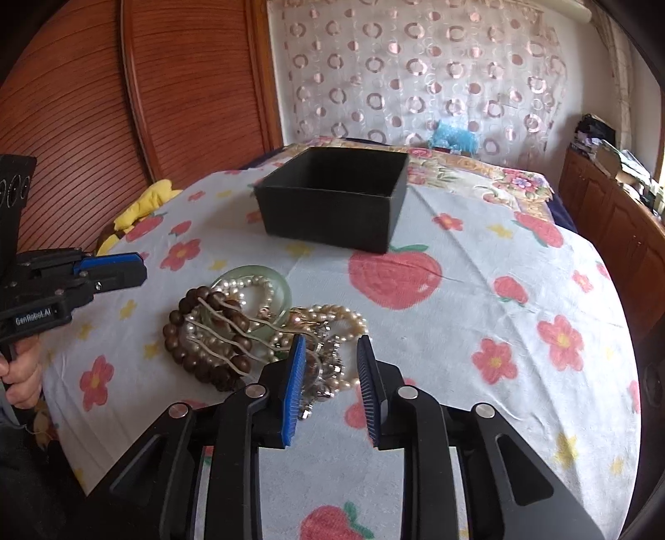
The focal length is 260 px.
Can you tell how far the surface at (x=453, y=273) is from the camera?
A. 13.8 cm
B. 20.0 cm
B
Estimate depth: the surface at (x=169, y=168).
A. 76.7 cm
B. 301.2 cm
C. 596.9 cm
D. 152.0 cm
A
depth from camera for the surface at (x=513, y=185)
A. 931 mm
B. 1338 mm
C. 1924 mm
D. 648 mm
A
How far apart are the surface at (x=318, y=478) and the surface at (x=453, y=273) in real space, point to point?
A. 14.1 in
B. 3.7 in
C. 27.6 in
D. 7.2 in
D
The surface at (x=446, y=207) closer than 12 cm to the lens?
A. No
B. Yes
A
